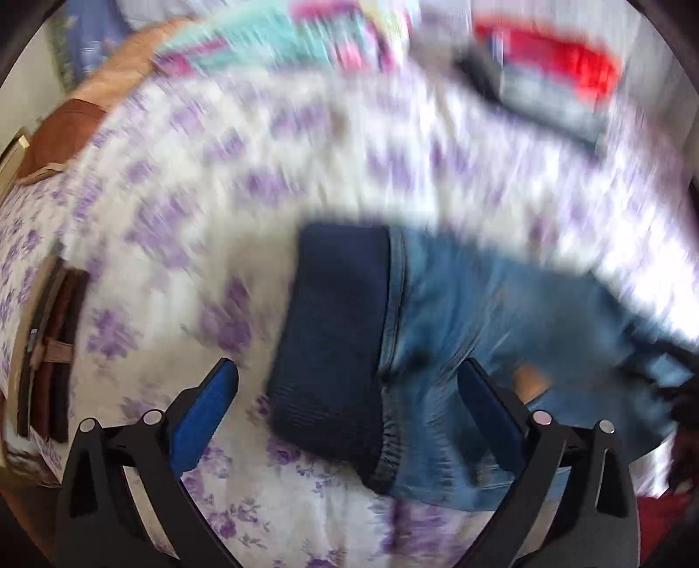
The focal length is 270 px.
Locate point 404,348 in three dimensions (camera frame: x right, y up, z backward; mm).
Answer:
(24, -27, -110)

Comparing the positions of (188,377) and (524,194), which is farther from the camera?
(524,194)

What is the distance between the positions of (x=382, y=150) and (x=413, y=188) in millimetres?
45

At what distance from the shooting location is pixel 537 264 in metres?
0.151

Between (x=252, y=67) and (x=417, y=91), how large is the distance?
25.1 cm

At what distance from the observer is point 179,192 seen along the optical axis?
184 millimetres

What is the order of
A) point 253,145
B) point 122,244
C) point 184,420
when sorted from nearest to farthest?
point 184,420 < point 122,244 < point 253,145

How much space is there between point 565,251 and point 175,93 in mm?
533

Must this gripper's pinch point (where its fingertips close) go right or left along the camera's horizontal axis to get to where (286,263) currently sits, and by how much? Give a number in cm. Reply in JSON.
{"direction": "left", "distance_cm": 3.7}

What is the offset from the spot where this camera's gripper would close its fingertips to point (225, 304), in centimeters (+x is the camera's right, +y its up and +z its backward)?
(-7.2, 2.4, -1.7)

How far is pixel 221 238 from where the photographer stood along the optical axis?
0.165 m

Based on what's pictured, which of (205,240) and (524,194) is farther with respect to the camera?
(524,194)

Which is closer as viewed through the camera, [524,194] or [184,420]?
[184,420]

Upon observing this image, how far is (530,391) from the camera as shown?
0.373 feet

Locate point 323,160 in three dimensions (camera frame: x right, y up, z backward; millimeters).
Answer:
(-19, 99, -195)

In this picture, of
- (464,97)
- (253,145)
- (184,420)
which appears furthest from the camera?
(464,97)

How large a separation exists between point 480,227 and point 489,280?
77mm

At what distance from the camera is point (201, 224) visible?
0.170m

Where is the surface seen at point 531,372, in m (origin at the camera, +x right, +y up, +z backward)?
(0.104, -0.049, -0.120)

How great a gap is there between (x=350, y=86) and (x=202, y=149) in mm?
181

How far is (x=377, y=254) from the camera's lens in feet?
0.374

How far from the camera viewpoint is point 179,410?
6.6cm

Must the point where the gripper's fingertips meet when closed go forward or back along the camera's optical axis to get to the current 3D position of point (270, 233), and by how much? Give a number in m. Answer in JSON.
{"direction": "forward", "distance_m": 0.037}

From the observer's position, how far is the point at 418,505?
0.105 m

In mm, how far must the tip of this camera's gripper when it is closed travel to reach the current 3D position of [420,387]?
40

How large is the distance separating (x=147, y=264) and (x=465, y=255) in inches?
8.25

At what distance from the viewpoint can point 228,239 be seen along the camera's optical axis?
0.165 m
